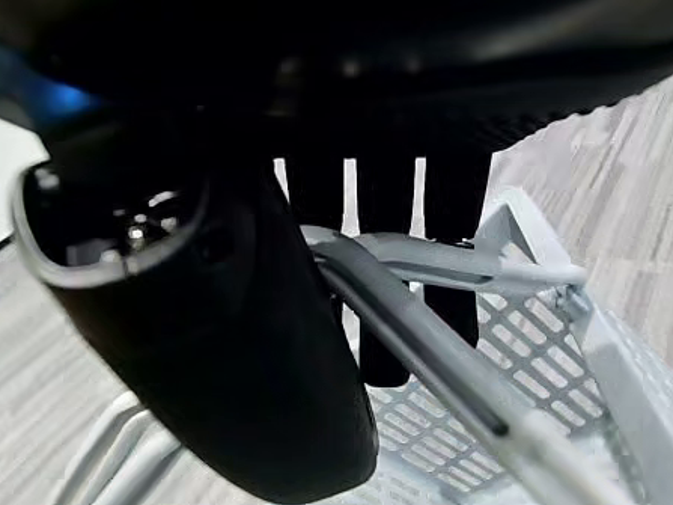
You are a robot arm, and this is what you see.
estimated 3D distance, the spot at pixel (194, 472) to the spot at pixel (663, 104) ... 1588 mm
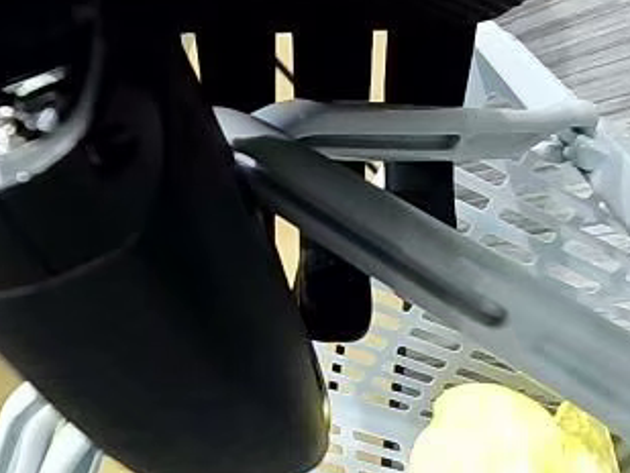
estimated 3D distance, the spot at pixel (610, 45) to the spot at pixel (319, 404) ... 982 mm
